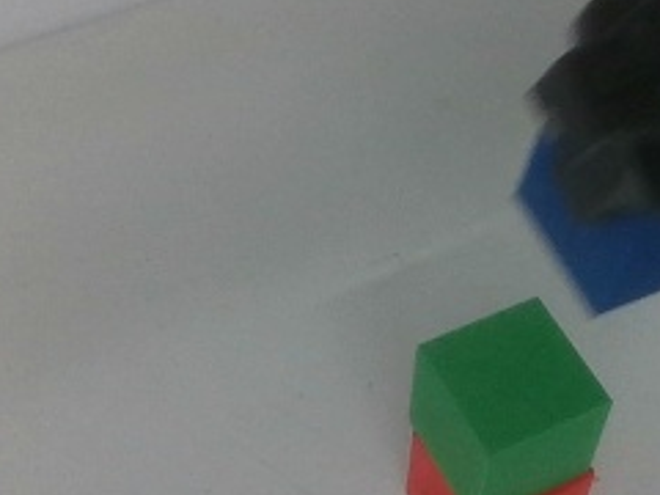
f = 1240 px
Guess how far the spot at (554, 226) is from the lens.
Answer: 361 mm
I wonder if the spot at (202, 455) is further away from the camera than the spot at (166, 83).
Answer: nope
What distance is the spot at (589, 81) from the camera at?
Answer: 287 mm
